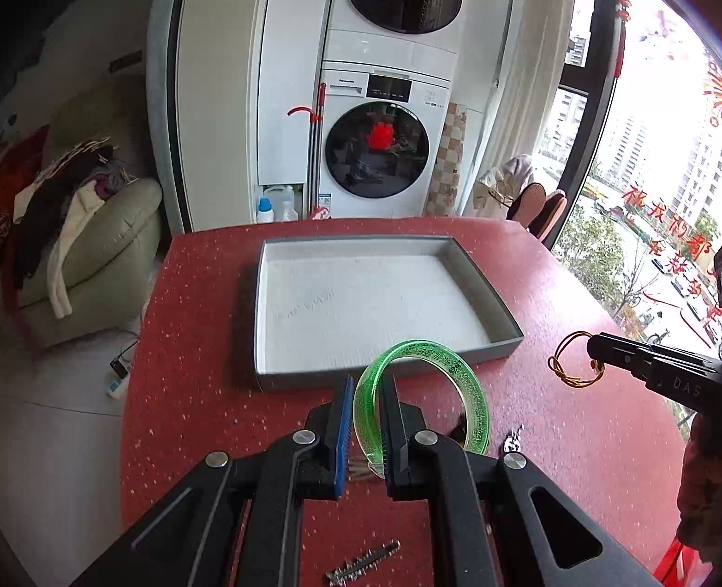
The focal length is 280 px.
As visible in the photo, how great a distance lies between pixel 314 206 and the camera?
1236mm

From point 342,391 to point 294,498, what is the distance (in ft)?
0.174

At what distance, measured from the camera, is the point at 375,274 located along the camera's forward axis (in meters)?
0.392

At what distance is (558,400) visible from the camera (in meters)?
0.268

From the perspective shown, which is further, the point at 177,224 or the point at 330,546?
the point at 177,224

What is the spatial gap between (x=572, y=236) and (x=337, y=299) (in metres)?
5.083

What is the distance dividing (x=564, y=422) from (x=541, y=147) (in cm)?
130.7

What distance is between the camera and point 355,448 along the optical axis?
0.219 m

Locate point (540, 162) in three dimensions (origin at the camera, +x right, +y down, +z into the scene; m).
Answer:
(0.842, -0.638, 1.050)

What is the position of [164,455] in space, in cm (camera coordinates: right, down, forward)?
(-18.2, 14.4, 18.2)

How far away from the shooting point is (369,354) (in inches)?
11.54

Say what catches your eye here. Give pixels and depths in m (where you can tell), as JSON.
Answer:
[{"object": "grey tray", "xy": [485, 289], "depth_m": 0.368}, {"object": "washing machine", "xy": [377, 149], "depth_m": 1.203}, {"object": "silver charm", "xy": [363, 564]}, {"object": "translucent green bangle", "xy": [439, 363]}, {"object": "sofa", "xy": [101, 243]}]

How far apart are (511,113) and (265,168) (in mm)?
1183

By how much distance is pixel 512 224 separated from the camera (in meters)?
0.608

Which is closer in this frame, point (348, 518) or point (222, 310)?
point (348, 518)

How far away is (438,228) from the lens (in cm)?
53.3

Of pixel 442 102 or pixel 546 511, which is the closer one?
pixel 546 511

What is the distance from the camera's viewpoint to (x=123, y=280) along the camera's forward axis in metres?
0.676
